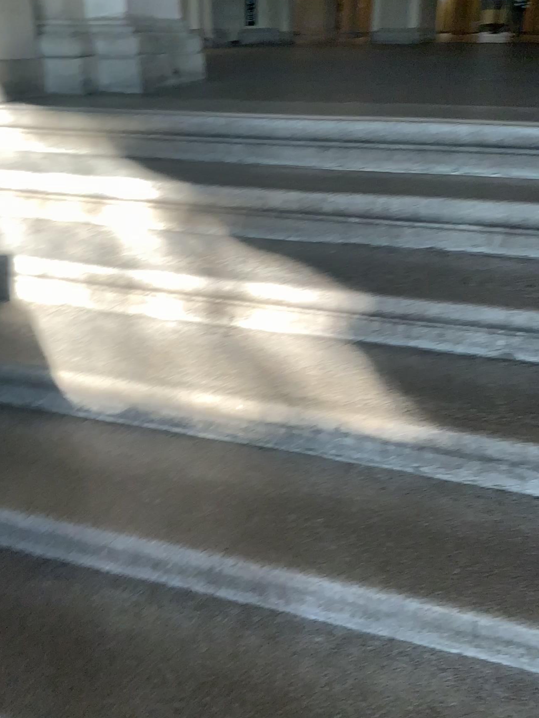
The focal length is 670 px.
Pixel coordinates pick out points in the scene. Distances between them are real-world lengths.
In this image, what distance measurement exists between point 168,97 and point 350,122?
0.84m

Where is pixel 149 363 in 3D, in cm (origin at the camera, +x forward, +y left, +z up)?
(152, 27, -1)

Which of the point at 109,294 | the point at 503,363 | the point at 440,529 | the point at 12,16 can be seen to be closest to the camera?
the point at 440,529

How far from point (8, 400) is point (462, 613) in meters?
1.13

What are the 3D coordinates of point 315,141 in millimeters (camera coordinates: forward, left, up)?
(2061, -143, 676)

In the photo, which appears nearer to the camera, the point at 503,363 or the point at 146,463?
the point at 146,463

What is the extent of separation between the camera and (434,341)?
156 centimetres

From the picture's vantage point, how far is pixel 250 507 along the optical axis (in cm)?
128

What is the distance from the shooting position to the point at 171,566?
126 cm

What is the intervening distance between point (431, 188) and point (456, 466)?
83 cm

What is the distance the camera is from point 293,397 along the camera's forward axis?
138 centimetres

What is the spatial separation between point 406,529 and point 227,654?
382 millimetres

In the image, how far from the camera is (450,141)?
196 cm

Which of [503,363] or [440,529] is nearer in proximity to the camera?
[440,529]

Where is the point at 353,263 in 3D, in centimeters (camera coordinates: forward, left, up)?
(164, -21, 23)

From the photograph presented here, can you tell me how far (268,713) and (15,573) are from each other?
58 centimetres

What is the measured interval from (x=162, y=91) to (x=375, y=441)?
79.8 inches

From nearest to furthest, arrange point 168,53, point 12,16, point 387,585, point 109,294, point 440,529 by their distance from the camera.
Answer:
point 387,585, point 440,529, point 109,294, point 12,16, point 168,53

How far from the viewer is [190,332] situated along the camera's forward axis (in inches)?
64.1

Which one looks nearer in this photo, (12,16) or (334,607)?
(334,607)

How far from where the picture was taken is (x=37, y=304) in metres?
1.78

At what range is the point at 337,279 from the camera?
1.56m

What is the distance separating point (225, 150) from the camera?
2.13m
